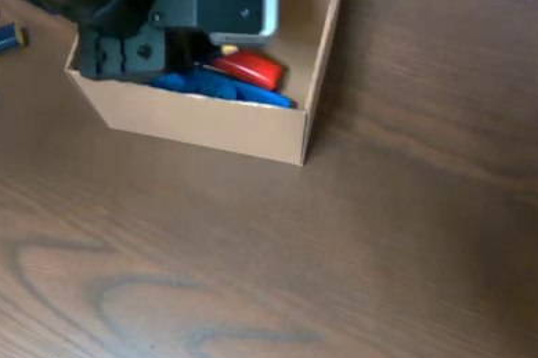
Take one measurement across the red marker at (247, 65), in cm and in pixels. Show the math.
Actual size: about 5.8 cm
Opposite edges: (220, 56), (281, 78)
Apparent size = sqrt((281 - 220)^2 + (78 - 56)^2) = 65 px
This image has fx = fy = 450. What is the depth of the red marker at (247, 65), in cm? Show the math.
Distance from the camera = focal length * actual size / apparent size = 450 * 5.8 / 65 = 40.2 cm
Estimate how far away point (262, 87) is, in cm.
40.4
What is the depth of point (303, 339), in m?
0.376
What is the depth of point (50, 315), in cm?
40.2
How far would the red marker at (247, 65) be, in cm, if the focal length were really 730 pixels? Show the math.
Distance from the camera = focal length * actual size / apparent size = 730 * 5.8 / 65 = 65.1 cm
